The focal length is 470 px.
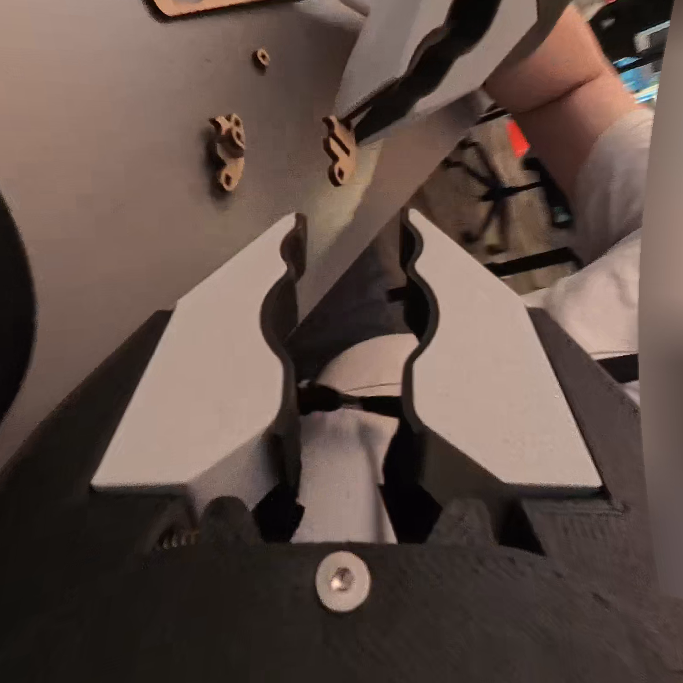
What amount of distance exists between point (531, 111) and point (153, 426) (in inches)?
17.47

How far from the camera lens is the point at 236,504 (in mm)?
66

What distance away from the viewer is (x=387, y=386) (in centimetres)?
32.2

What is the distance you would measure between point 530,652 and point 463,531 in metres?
0.014

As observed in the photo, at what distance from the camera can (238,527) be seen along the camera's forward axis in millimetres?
64

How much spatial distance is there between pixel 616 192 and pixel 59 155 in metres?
0.379

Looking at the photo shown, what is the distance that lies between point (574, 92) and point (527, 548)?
42.9cm

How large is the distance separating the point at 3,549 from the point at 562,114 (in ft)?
1.486

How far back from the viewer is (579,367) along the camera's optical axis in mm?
81

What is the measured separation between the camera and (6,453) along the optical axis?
4.19 inches

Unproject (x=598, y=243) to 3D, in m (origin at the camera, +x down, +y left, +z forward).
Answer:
(-0.084, -0.217, 0.374)

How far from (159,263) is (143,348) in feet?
0.186

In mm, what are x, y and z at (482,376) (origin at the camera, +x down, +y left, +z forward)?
(5, -24, 80)

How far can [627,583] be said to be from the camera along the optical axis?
0.191ft

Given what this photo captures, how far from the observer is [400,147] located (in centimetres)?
27.4

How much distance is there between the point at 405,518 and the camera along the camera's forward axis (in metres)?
0.262

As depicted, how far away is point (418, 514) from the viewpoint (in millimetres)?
261

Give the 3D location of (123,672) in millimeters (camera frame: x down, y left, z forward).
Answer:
(30, 20, 51)
